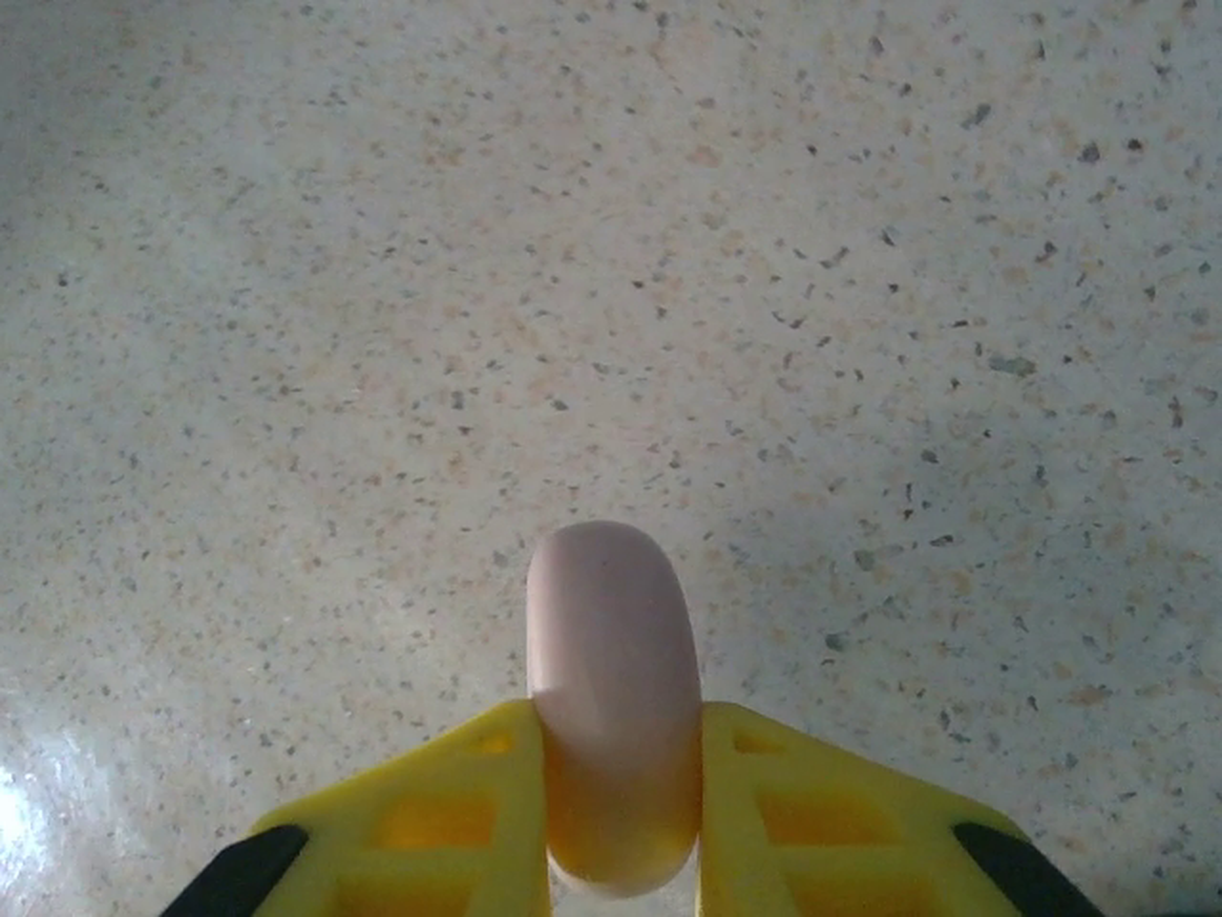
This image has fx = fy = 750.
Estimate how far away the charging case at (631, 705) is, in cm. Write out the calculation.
Physical size ≈ 1.9 cm
Edge pixels: (541, 717), (702, 697)
Size in the image = √((702 - 541)² + (717 - 697)²) = 162 px
Depth = focal length × physical size / size in the image = 750 × 1.9 / 162 = 8.8 cm
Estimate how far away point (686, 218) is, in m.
0.160
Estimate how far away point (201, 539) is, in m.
0.220
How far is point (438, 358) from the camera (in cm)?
18.6
